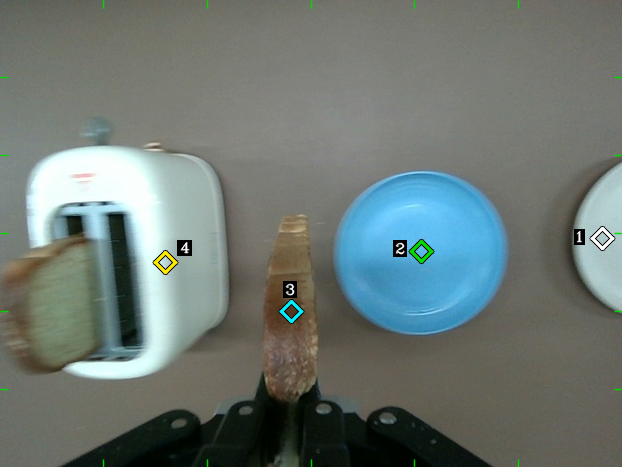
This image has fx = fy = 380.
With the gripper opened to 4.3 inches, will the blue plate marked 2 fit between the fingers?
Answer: No
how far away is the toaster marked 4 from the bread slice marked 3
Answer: That's roughly 9.7 inches.
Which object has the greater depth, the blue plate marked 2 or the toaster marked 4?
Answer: The blue plate is further.
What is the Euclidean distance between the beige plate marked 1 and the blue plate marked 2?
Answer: They're about 8.3 inches apart.
